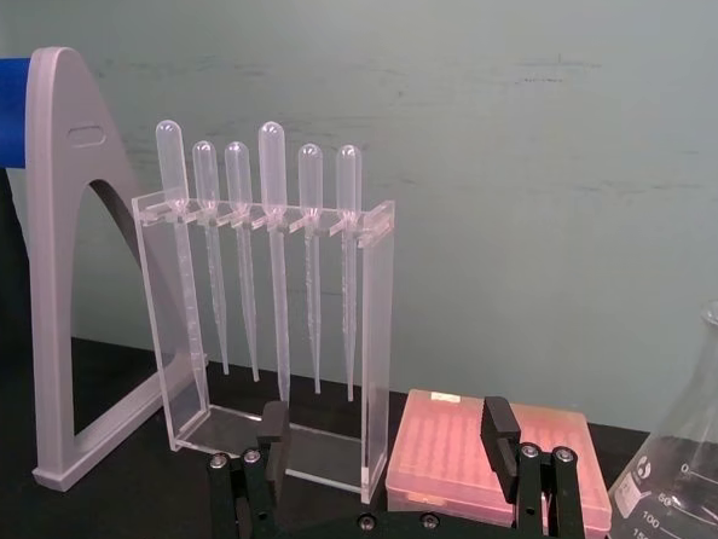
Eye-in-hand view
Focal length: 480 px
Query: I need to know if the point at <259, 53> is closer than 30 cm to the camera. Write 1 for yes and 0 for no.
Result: 0
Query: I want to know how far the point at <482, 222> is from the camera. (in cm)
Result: It's roughly 61.0 cm from the lens.
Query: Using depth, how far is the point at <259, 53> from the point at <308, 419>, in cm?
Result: It comes to 48.8 cm.
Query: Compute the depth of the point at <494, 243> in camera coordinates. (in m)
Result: Depth: 0.616 m.
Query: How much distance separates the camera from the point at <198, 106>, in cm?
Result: 68.6 cm.
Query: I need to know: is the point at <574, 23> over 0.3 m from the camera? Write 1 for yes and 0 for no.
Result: 1
